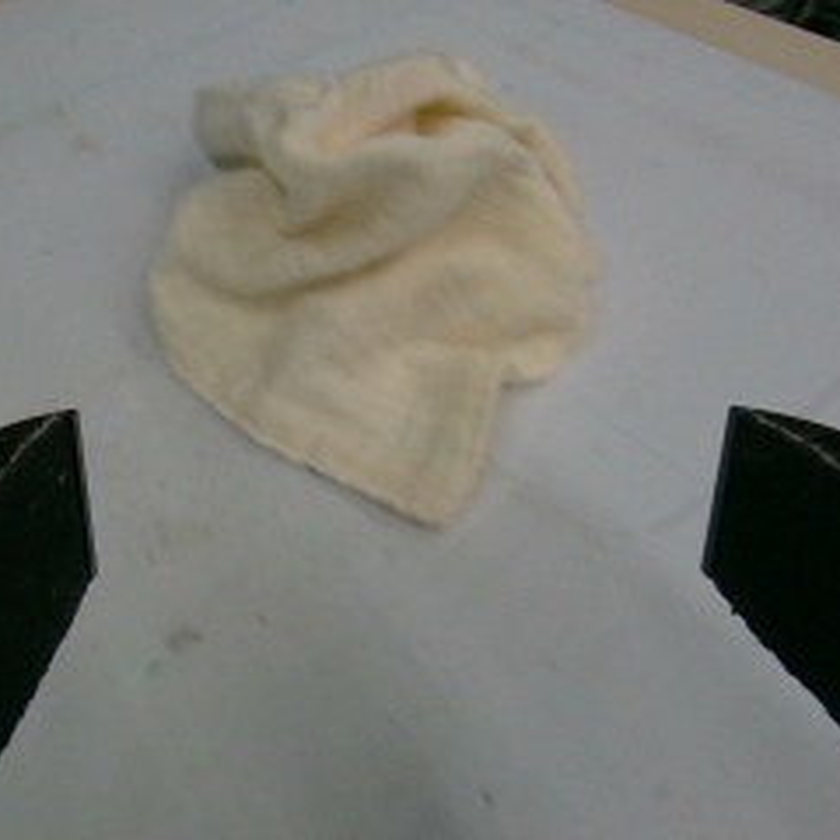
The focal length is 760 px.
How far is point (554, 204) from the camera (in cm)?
23.7
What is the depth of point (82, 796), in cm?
17.6
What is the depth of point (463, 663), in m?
0.19
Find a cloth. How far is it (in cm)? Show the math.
Position in the image: (390, 285)
Endpoints: (243, 427), (482, 86)
Apparent size = √((482 − 243)² + (427 − 86)²) = 416 px
Physical size ≈ 12.9 cm
Depth = focal length × physical size ÷ apparent size = 760 × 12.9 ÷ 416 = 23.6 cm
